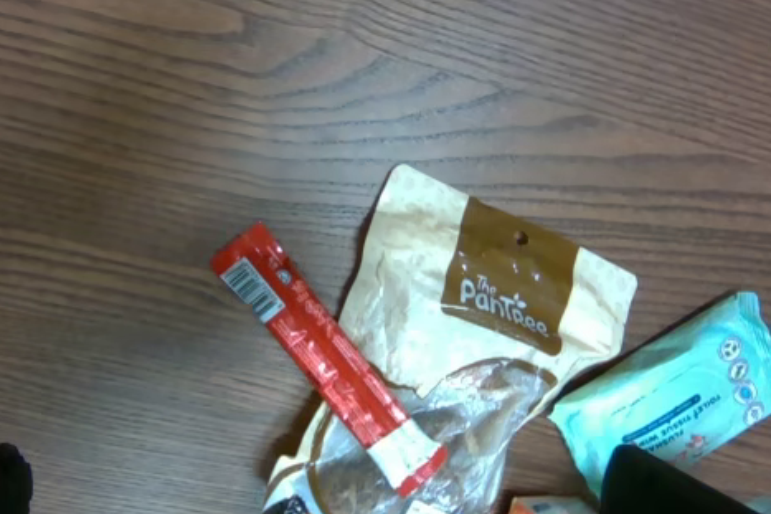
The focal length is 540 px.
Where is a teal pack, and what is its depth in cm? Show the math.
Position in the image: (699, 384)
Opposite edges: (646, 346), (708, 452)
Size in the image = sqrt((708 - 646)^2 + (452 - 346)^2) = 123 px
True size: about 7.1 cm
Depth = focal length * true size / size in the image = 540 * 7.1 / 123 = 31.2 cm
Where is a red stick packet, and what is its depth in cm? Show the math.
Position in the image: (251, 265)
Opposite edges: (233, 241), (428, 477)
Size in the image = sqrt((428 - 233)^2 + (477 - 241)^2) = 306 px
True size: about 15.5 cm
Depth = focal length * true size / size in the image = 540 * 15.5 / 306 = 27.4 cm
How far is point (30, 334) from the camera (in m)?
0.265
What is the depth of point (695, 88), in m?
0.276
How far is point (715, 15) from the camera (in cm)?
26.9
